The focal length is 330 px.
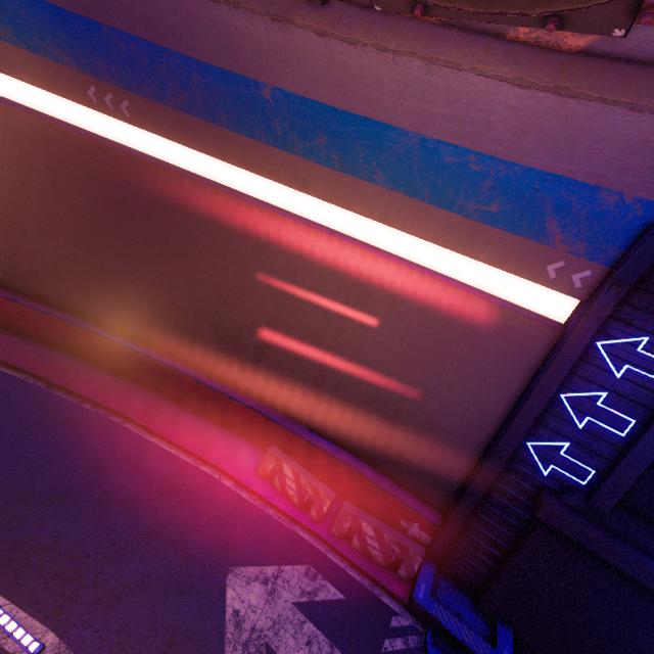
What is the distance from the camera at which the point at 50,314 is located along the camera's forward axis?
1196cm

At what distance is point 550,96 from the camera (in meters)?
5.04

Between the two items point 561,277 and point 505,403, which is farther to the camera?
point 505,403

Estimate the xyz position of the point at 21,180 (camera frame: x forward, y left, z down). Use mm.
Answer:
(11133, 10385, -4992)

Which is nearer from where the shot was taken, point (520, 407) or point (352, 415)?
point (520, 407)

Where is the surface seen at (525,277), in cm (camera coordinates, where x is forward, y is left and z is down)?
(784, -477, -119)

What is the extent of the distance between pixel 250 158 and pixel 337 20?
4405 mm

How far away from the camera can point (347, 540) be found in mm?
9375

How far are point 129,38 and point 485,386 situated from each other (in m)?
12.8

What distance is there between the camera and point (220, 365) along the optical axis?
1188cm

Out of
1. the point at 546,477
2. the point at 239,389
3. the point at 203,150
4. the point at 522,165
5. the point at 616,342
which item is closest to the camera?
the point at 522,165

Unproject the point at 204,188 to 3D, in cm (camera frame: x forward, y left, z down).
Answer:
(1039, 388, -440)

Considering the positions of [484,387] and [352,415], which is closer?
[484,387]

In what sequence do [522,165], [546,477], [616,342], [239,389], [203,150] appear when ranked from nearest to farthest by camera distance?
1. [522,165]
2. [616,342]
3. [546,477]
4. [203,150]
5. [239,389]

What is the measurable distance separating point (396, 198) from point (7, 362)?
43.8 feet

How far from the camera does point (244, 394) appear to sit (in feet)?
38.5

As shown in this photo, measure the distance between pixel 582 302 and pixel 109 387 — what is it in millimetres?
14330

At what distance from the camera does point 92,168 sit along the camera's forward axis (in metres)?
10.9

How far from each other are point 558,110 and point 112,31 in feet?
33.7

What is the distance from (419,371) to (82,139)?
42.4 ft

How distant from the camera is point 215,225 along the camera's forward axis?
421 inches

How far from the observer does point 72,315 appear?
487 inches

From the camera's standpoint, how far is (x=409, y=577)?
8.83 metres
